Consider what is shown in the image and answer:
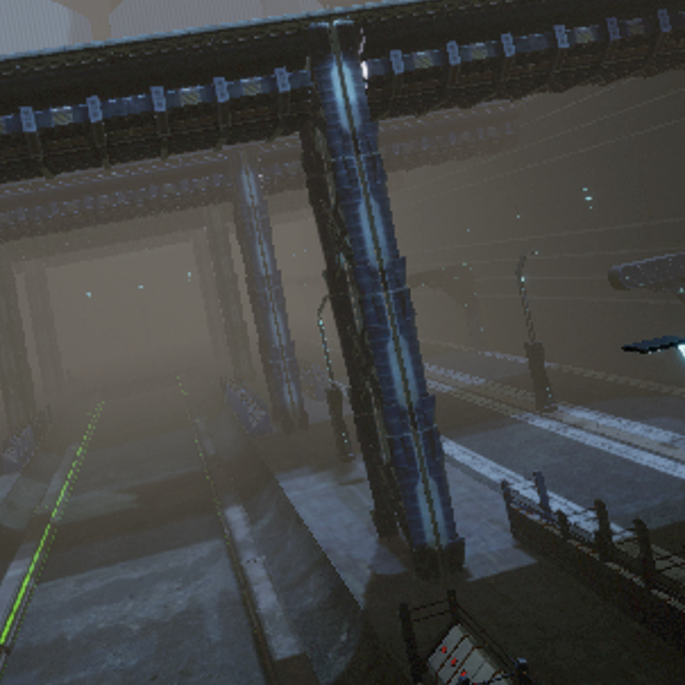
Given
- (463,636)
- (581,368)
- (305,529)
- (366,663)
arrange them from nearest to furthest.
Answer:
(463,636) → (366,663) → (305,529) → (581,368)

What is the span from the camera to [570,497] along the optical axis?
64.8ft

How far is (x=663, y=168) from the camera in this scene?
84.0 ft

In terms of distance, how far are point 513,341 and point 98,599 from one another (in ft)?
82.3

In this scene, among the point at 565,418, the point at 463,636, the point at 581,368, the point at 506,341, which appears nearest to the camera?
the point at 463,636

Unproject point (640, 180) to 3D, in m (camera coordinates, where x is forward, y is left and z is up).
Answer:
(26.82, -10.54, 6.00)

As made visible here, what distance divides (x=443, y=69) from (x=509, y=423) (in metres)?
14.6

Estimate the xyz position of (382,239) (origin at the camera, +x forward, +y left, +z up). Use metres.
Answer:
(15.68, -0.80, 2.30)

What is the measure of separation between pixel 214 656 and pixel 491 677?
7580 mm

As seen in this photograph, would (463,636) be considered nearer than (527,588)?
Yes

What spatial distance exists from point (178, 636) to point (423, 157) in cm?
2155

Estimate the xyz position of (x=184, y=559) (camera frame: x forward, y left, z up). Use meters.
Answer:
(22.85, 4.87, -6.30)

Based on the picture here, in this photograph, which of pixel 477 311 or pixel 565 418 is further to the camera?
pixel 477 311

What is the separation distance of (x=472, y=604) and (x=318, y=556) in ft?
16.3

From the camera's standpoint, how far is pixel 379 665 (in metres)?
14.5

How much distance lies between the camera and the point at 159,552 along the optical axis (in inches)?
933

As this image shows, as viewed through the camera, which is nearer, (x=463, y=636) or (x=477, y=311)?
(x=463, y=636)

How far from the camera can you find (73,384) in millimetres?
61728

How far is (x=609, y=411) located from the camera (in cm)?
2653

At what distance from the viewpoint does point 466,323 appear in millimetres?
44404

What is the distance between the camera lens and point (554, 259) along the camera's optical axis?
3315 cm

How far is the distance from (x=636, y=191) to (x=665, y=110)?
3573 millimetres

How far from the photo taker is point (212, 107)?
14.7 metres
